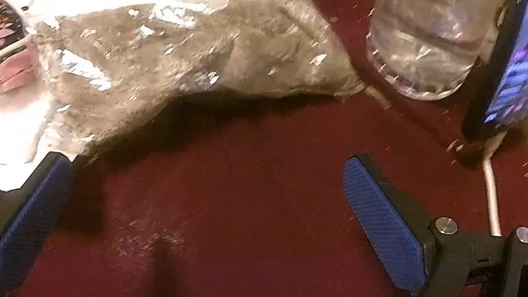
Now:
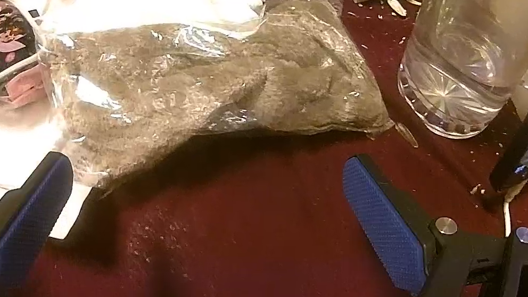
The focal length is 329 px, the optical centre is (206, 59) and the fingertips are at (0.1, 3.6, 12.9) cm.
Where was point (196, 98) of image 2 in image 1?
[168, 64]
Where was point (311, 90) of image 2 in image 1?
[276, 54]
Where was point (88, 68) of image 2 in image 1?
[72, 46]
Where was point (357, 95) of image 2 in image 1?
[323, 58]
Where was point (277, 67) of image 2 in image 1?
[242, 34]
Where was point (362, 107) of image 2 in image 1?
[329, 71]
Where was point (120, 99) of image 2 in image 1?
[100, 69]
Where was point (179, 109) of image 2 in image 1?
[153, 74]
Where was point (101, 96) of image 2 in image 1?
[83, 67]
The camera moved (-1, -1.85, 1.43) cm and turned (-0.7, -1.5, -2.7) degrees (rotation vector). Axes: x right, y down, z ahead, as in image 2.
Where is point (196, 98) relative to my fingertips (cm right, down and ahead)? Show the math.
In image 1: (168, 64)
Lens distortion: small
With the camera's turn undone = (168, 64) rotated by (0.7, 1.5, 2.7) degrees = (177, 58)
Shift in y = 58 − 98 = -40 px
Pixels from centre = 58 − 59 = -1 px
Depth = (focal length × move down − pixels from centre × move ahead) ÷ shift = (329 × (-1.85) − (-1) × 1.43) ÷ (-40) = (-608.65 − (-1.43)) ÷ (-40) = -607.22 ÷ (-40) = 15.2 cm
Right of the camera = (x − centre x) × depth ÷ focal length = (196 − 206) × 15.2 ÷ 329 = -0.5 cm
Down from the camera = (y − centre y) × depth ÷ focal length = (98 − 59) × 15.2 ÷ 329 = 1.8 cm
Offset = (right, down, depth) − fingertips = (-0.5, 1.8, 15.2) − (0.1, 3.6, 12.9) = (-0.6, -1.8, 2.3) cm
Is that point where the fingertips would close? no
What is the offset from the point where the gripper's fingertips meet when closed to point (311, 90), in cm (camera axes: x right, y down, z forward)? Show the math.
In image 1: (276, 54)
Lens distortion: small
With the camera's turn undone = (276, 54) rotated by (0.7, 1.5, 2.7) degrees = (285, 53)
Shift in y = 53 − 90 = -37 px
Pixels from centre = 53 − 59 = -6 px
Depth = (focal length × move down − pixels from centre × move ahead) ÷ shift = (329 × (-1.85) − (-6) × 1.43) ÷ (-37) = (-608.65 − (-8.58)) ÷ (-37) = -600.07 ÷ (-37) = 16.2 cm
Right of the camera ≈ 5.4 cm
Down from the camera ≈ 1.6 cm
Offset = (right, down, depth) − fingertips = (5.4, 1.6, 16.2) − (0.1, 3.6, 12.9) = (5.3, -2.0, 3.3) cm
Is that point where the fingertips would close? no
